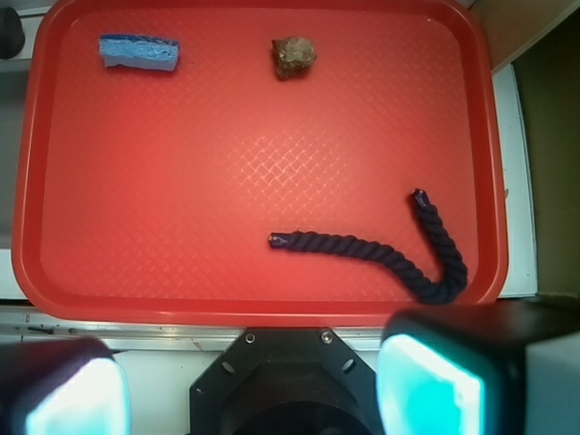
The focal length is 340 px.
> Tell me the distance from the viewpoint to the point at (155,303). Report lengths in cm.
about 26.7 cm
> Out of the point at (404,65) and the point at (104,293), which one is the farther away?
the point at (404,65)
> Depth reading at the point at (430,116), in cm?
about 31.8 cm
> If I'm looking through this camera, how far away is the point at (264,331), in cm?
about 27.4 cm
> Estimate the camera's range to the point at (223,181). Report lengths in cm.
about 29.0 cm
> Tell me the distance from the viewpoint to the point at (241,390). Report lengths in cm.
about 24.6 cm
